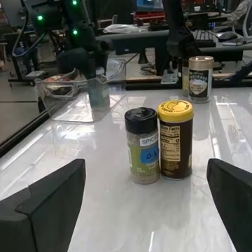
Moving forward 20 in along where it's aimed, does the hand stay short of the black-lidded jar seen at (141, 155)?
no
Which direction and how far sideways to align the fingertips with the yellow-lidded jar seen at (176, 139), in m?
Best guess: 0.056 m right.
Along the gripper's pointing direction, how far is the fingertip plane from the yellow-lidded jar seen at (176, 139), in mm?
187 mm more.
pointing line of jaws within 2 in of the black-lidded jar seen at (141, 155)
no
